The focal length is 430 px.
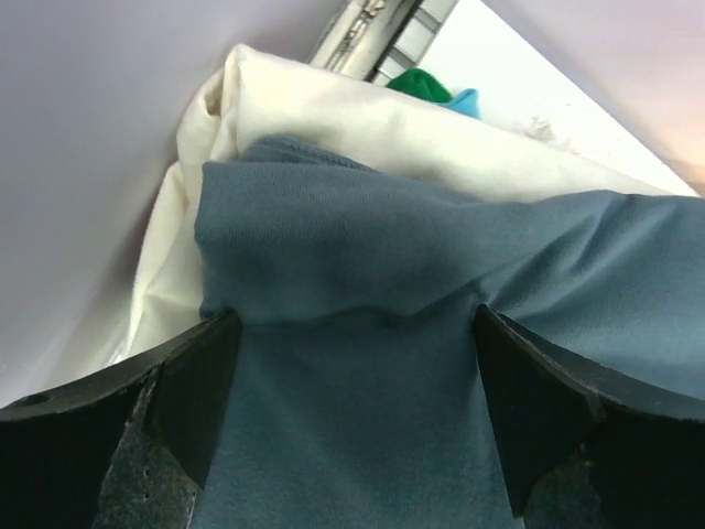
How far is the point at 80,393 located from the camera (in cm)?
7.9

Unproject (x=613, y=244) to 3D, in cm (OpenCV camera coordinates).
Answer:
(9.7, -0.8, 16.3)

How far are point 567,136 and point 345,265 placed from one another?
20.4cm

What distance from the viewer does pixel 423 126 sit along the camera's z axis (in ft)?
0.545

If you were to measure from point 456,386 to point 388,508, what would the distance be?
0.144 feet

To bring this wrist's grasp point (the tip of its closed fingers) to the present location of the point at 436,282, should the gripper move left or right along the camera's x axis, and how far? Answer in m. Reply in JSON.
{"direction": "right", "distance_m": 0.028}

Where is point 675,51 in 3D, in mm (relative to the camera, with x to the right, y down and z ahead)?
(160, -109, 216)

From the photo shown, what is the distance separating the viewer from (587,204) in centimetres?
16.2

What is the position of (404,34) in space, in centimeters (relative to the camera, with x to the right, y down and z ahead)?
(2.8, -13.9, 25.8)

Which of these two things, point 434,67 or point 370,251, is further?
point 434,67

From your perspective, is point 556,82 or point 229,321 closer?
point 229,321

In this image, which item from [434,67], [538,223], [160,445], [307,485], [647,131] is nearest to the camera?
[160,445]

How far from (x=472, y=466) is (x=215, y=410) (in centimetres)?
8.2

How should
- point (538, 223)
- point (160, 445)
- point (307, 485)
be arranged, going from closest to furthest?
point (160, 445), point (307, 485), point (538, 223)

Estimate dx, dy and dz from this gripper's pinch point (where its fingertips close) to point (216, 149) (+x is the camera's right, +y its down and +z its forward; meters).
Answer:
(-0.049, -0.061, 0.005)

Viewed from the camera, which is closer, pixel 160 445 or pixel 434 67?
pixel 160 445

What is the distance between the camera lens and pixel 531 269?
0.157 meters

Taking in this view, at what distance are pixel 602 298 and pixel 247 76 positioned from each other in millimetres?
151

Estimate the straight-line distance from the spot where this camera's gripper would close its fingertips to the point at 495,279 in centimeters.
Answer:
5.3

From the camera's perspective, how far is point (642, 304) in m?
0.159

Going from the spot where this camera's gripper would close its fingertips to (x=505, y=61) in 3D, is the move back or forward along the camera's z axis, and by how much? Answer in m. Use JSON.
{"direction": "forward", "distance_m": 0.109}

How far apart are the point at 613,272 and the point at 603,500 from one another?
114mm

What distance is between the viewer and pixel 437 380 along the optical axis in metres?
0.146

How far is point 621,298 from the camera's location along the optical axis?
160mm

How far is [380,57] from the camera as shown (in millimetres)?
259

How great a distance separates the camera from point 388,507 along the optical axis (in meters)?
0.133

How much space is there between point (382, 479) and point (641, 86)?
0.257 m
